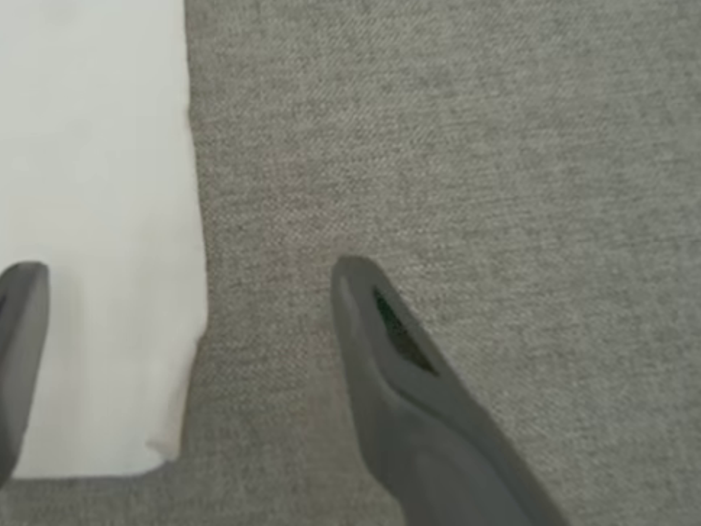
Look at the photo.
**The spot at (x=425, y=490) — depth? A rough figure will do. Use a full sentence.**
The spot at (x=425, y=490) has a depth from the camera of 3 inches.

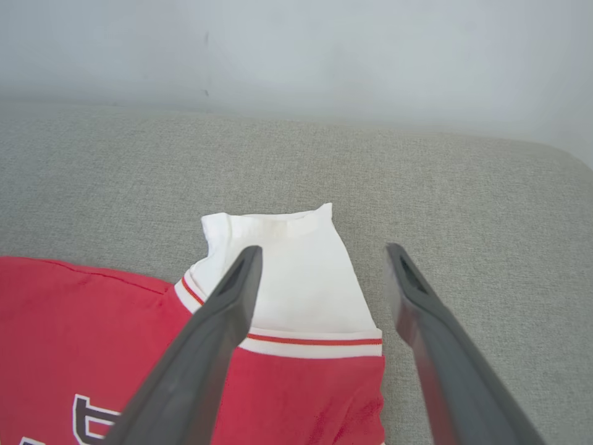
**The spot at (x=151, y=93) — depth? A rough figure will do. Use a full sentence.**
The spot at (x=151, y=93) has a depth from the camera of 21 inches.

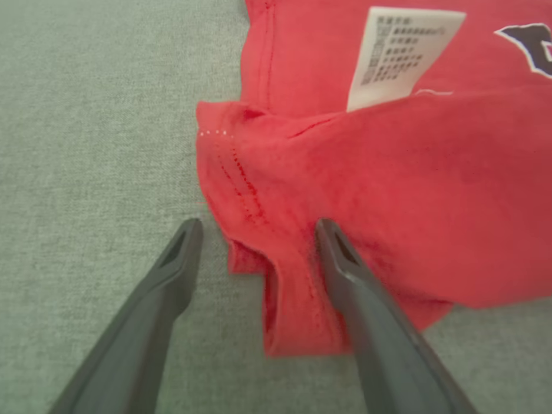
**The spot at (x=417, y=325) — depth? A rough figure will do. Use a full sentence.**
The spot at (x=417, y=325) has a depth from the camera of 4 inches.

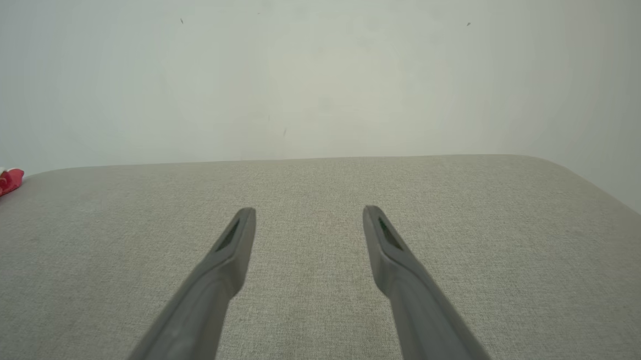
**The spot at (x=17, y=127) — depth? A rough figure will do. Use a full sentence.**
The spot at (x=17, y=127) has a depth from the camera of 28 inches.

